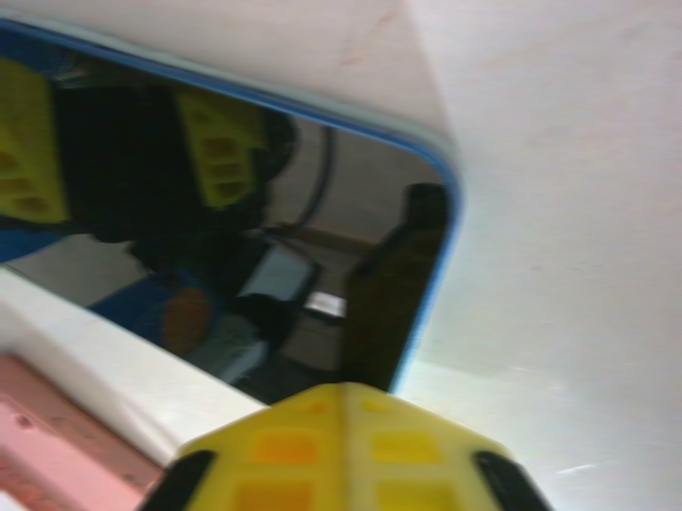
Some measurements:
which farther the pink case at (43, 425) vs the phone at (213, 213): the pink case
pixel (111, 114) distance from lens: 0.10 m
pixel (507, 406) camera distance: 0.10 m
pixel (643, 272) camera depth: 0.08 m
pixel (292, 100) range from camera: 0.09 m
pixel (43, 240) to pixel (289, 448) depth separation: 0.06 m
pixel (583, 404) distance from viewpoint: 0.09 m
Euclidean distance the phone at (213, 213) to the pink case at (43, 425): 0.11 m
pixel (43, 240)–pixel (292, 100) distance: 0.09 m
